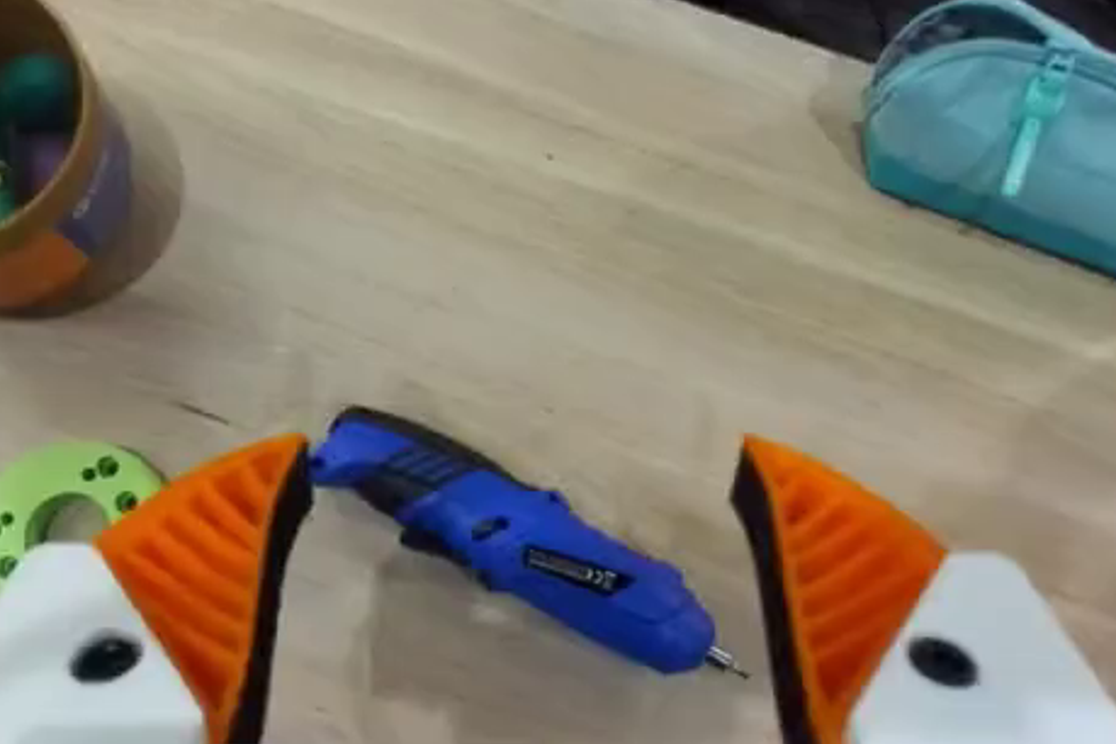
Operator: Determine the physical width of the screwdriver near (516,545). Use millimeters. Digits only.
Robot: 51
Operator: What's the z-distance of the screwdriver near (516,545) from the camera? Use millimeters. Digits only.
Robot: 395
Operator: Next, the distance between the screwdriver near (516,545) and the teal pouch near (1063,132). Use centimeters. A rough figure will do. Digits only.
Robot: 33
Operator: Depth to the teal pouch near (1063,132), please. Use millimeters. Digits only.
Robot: 427
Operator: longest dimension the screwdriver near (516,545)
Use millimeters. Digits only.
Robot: 199
